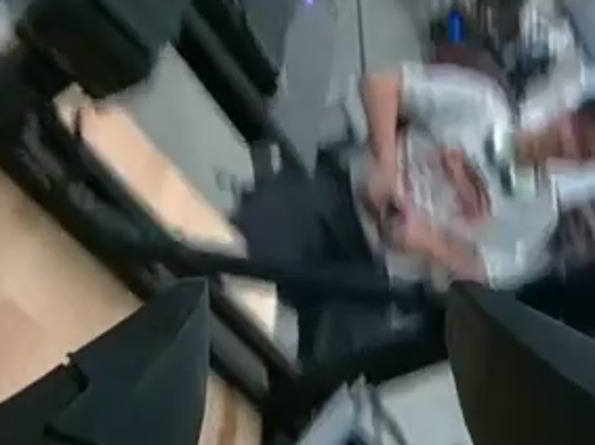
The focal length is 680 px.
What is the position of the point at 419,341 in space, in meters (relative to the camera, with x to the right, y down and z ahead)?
(0.100, 0.098, 0.575)

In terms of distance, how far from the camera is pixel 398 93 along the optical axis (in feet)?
5.532

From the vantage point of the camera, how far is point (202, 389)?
101mm

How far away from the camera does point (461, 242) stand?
1.743 meters

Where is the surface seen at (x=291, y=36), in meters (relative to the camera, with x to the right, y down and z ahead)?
(-0.010, -0.258, 0.933)

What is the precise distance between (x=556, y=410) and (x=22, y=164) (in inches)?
18.33

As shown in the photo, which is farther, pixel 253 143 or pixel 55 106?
pixel 253 143

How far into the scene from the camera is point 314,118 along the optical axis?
0.890m

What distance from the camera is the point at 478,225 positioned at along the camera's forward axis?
1737 millimetres

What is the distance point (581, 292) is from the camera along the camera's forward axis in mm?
516

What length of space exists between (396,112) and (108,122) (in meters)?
1.173

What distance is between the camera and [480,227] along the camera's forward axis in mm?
1744

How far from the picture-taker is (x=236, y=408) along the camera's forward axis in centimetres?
60.0

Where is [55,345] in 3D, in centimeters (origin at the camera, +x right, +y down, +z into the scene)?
(-16.4, 8.3, 45.8)

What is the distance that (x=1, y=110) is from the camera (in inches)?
17.80

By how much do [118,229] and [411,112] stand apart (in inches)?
50.50

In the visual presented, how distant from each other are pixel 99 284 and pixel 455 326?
1.481 ft

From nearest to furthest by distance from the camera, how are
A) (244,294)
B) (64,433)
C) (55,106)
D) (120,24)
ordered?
(64,433) → (120,24) → (55,106) → (244,294)

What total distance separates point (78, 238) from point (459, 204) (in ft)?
4.326

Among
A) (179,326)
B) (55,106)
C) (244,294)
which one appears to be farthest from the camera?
(244,294)

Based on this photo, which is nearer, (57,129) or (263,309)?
(57,129)

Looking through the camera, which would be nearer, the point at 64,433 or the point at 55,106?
the point at 64,433

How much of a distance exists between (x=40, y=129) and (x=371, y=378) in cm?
34.1
